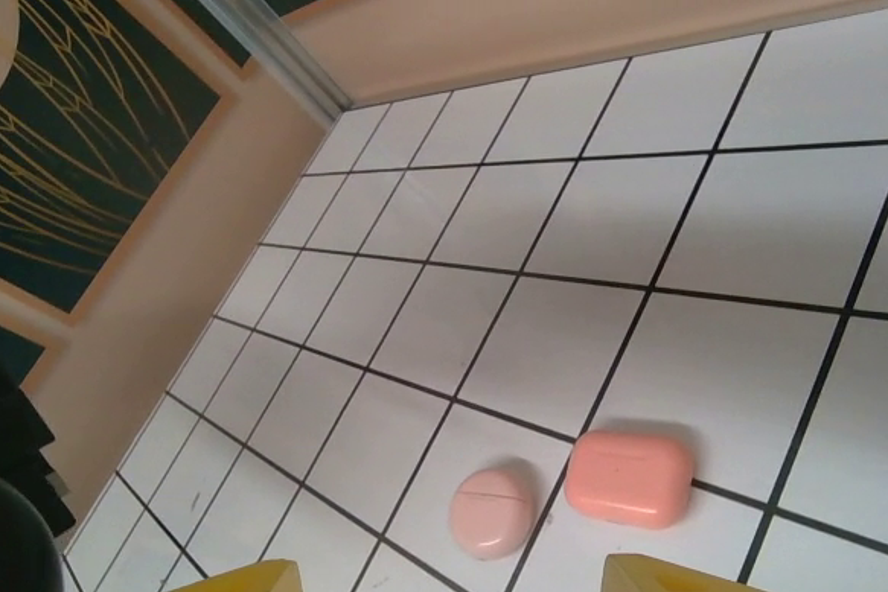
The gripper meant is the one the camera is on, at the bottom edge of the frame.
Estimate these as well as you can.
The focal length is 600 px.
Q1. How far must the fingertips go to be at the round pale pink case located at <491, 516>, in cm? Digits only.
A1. 23.1

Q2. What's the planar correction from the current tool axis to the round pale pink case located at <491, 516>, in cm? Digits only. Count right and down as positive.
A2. (2.5, 14.0)

